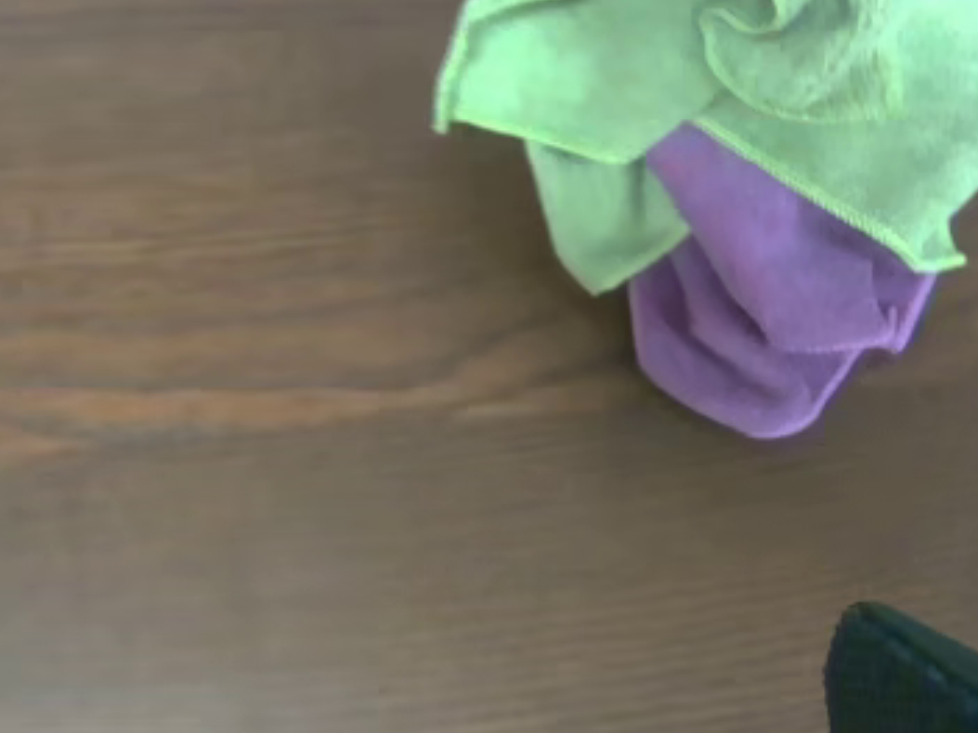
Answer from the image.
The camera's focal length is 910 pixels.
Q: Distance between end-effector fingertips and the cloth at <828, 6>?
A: It's 27.5 centimeters.
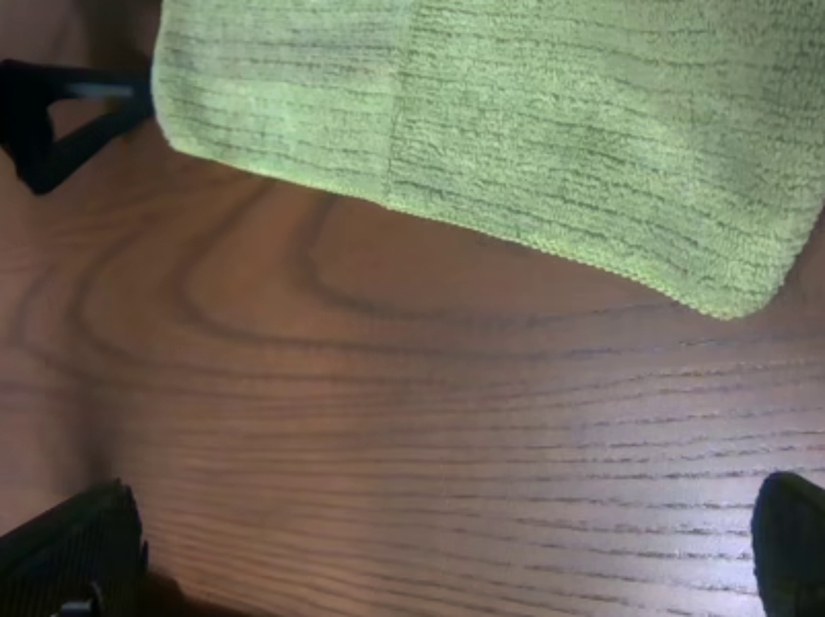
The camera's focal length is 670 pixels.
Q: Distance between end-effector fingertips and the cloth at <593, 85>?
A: It's 14.4 centimeters.
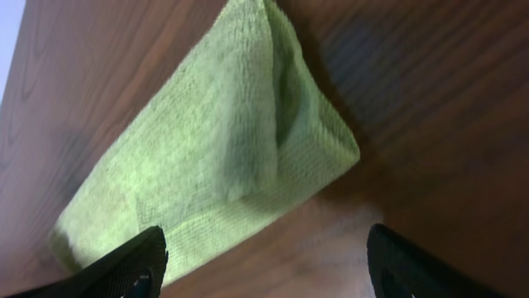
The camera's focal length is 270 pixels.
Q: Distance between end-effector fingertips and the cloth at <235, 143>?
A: It's 4.5 centimeters.
